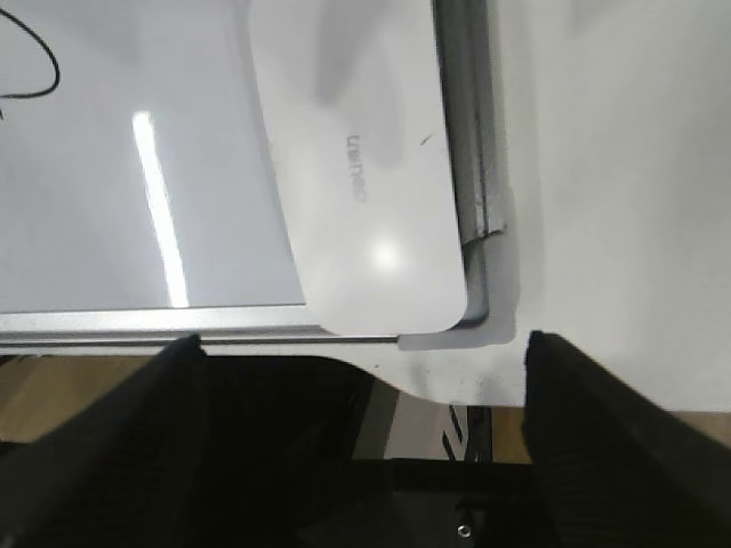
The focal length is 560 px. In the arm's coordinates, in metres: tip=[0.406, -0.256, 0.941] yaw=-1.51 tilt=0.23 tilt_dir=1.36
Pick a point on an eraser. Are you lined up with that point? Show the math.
Eraser: pixel (366, 170)
Where the gripper would land: (412, 237)
Offset right in the picture ≈ -0.018 m
Offset up in the picture ≈ 0.023 m
Picture right, in the arm's axes = (cos(yaw), sin(yaw)) = (cos(-1.51), sin(-1.51)) = (0.061, -0.998)
Picture up, in the arm's axes = (-sin(yaw), cos(yaw)) = (0.998, 0.061)
Move = offset right × picture right + offset up × picture up = -0.018 × (0.061, -0.998) + 0.023 × (0.998, 0.061) = (0.022, 0.019) m
New position = tip + move = (0.406, -0.256) + (0.022, 0.019) = (0.428, -0.237) m
Length of the move = √(0.022² + 0.019²) = 0.029 m
Lined up (within 0.02 m)? 0.029 ≥ 0.02, so no
